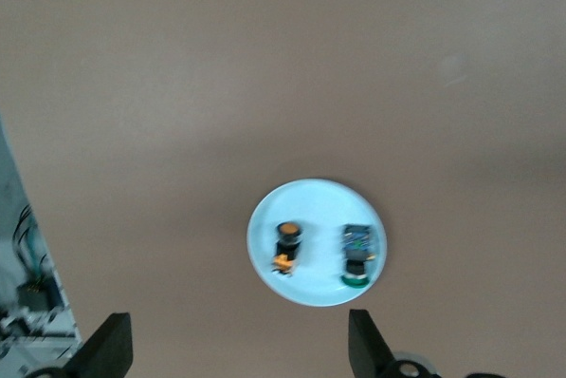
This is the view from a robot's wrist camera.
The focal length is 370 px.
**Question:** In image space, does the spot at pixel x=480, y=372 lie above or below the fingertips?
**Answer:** below

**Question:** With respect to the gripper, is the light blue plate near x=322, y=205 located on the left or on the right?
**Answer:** right

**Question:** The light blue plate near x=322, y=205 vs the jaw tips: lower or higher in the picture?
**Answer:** higher

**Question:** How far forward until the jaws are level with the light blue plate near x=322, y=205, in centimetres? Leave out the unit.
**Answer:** 32.7

